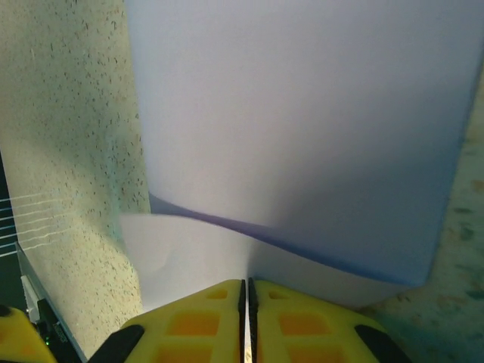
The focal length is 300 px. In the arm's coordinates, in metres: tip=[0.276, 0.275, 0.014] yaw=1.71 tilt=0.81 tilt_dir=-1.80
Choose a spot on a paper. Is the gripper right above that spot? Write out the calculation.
Paper: pixel (303, 113)
Spot straight below the gripper: (261, 286)
Gap right in the image ≈ 0.016 m
Gap up in the image ≈ 0.054 m
Image right, in the arm's axes = (cos(yaw), sin(yaw)) = (cos(1.71), sin(1.71)) = (-0.139, 0.990)
Image up, in the arm's axes = (-sin(yaw), cos(yaw)) = (-0.990, -0.139)
Move = gap right × image right + gap up × image up = 0.016 × (-0.139, 0.990) + 0.054 × (-0.990, -0.139) = (-0.056, 0.008) m
Target = tip + move = (0.276, 0.275) + (-0.056, 0.008) = (0.220, 0.283) m
Distance to move = √((-0.056)² + 0.008²) = 0.057 m
Lined up (within 0.02 m)? 0.057 ≥ 0.02, so no
